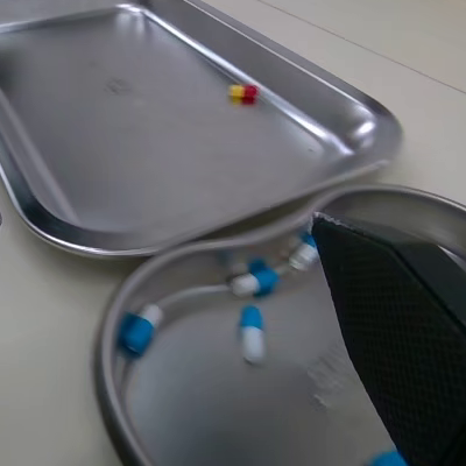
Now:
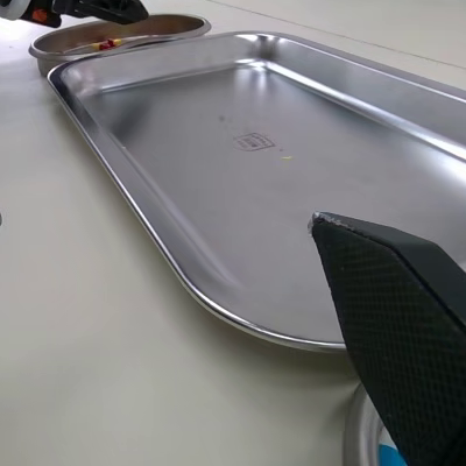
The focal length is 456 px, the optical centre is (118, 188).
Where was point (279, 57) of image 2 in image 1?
[154, 4]
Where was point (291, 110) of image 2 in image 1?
[157, 58]
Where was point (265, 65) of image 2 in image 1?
[142, 11]
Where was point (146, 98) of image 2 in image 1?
[30, 40]
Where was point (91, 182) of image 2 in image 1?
out of view
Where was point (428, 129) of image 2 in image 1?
[260, 81]
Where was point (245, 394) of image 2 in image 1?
[63, 294]
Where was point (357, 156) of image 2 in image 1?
[198, 103]
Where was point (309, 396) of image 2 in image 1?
[109, 294]
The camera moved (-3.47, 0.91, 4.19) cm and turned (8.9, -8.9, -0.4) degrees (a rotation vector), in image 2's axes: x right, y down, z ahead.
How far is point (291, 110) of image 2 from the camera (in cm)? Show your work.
In image 1: (157, 58)
Lens distortion: small
Corrected for the turn = (157, 58) rotated by (-8.9, 8.9, 0.4) degrees = (228, 130)
Disparity in x = 228 - 291 = -63 px
Pixels from centre = 228 - 118 = 110 px
Depth = (focal length * move right - pixels from centre * move ahead) / disparity = (456 * (-3.47) - 110 * 4.19) / (-63) = (-1582.32 - 460.9) / (-63) = -2043.22 / (-63) = 32.4 cm
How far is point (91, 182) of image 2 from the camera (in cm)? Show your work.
In image 1: out of view, so can't triangulate
Depth by eye ~ 26.2 cm
